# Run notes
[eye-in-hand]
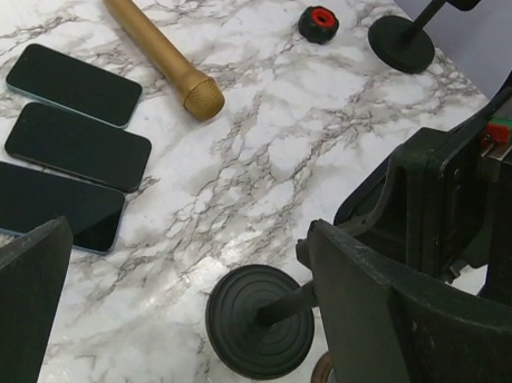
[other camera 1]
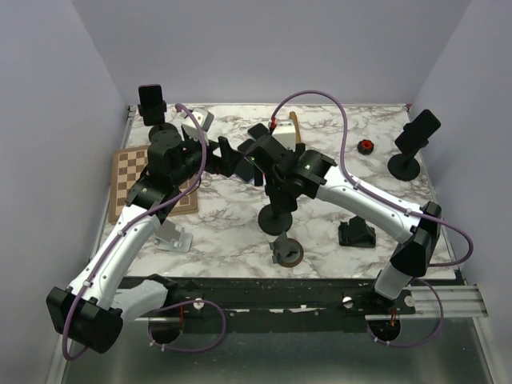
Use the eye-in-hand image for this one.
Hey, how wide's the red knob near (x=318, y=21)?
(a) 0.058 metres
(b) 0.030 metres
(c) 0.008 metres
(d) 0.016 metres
a
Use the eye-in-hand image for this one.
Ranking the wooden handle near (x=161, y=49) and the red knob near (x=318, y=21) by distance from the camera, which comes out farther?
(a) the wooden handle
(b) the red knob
b
